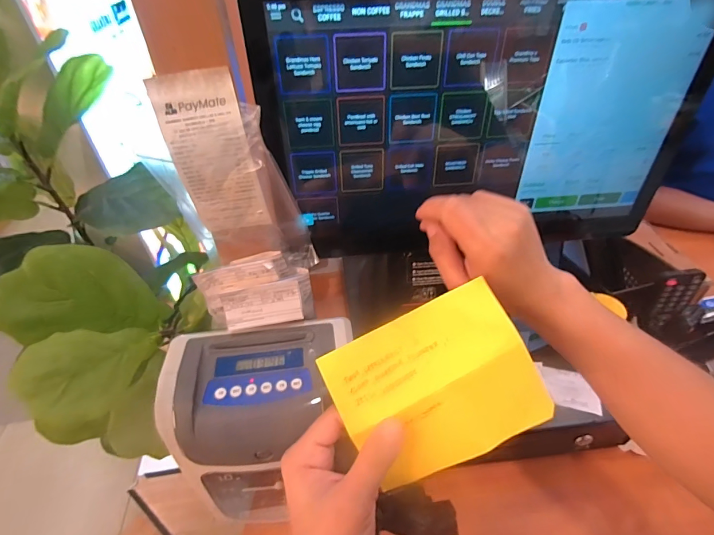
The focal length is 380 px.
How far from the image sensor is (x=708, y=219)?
794mm

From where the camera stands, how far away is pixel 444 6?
26.8 centimetres

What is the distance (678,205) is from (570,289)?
2.511ft

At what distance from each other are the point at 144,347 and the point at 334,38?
350 millimetres

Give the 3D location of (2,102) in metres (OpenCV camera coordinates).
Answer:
(-0.420, -0.195, 0.449)

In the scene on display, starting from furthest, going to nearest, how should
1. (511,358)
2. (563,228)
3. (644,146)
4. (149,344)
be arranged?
(563,228)
(149,344)
(644,146)
(511,358)

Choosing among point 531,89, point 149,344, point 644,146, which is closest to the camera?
point 531,89

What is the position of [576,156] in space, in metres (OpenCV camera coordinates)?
(0.199, -0.101, 0.344)

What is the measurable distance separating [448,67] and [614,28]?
0.12m

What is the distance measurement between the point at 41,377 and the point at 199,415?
13.6 centimetres

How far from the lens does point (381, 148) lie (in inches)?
12.94

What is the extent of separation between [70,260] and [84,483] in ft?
5.24

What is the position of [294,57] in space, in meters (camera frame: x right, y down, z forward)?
(-0.046, -0.155, 0.281)

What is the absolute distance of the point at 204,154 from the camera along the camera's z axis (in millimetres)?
276

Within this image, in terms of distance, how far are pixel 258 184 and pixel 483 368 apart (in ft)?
0.70

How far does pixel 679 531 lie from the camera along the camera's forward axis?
0.41 m

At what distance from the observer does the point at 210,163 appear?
28.2 cm

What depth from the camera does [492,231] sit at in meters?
0.25

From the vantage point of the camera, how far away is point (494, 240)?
25.0cm

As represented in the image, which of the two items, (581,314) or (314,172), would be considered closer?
(581,314)

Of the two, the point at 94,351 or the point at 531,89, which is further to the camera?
the point at 94,351

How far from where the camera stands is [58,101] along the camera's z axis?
52.1 cm

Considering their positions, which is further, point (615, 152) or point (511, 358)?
point (615, 152)
